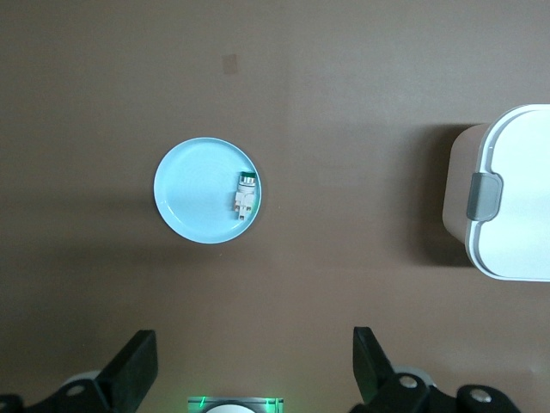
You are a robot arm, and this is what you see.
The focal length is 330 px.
In this image, is the light blue plate narrower than 40 centimetres? Reply YES or NO. Answer: YES
Compute the depth of the light blue plate in camera coordinates. In centimetres, please. Answer: about 58.0 centimetres
